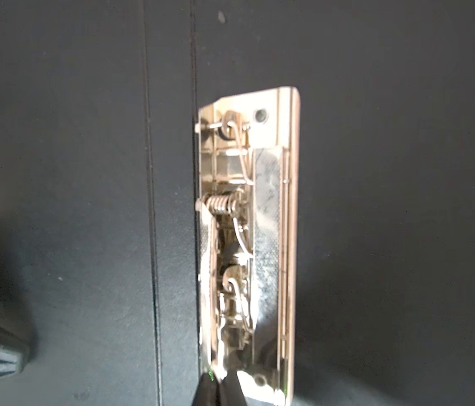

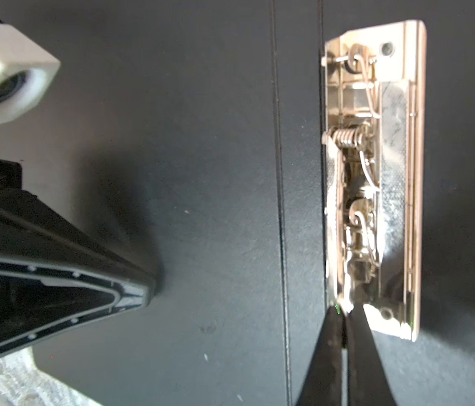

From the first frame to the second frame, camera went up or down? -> down
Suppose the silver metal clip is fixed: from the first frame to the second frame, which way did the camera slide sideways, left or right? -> left
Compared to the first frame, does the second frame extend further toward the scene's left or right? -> left
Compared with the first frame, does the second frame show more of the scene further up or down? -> down
